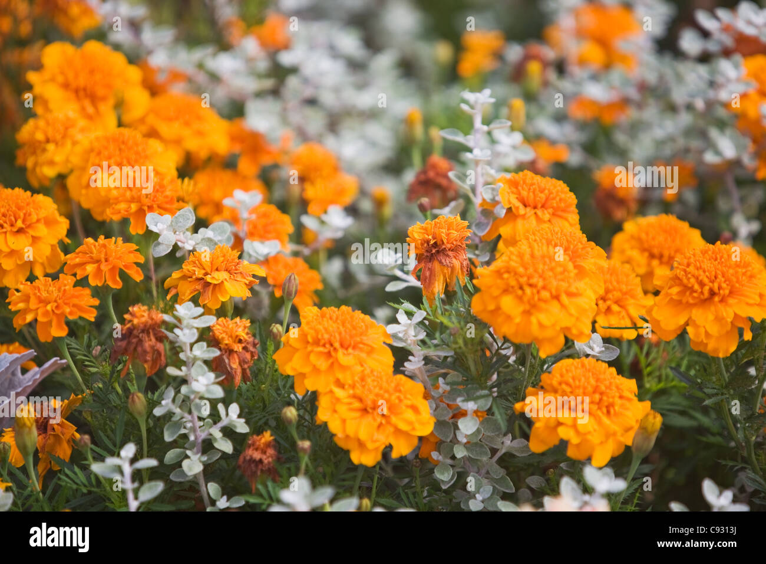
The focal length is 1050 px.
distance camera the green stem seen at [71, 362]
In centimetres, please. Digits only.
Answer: 52.3
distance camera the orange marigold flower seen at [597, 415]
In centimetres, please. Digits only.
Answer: 47.9
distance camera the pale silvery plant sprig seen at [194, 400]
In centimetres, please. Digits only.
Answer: 49.3
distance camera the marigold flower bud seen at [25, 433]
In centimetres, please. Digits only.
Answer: 48.5
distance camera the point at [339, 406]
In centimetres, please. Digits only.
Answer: 47.8
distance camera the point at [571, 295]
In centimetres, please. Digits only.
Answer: 47.7
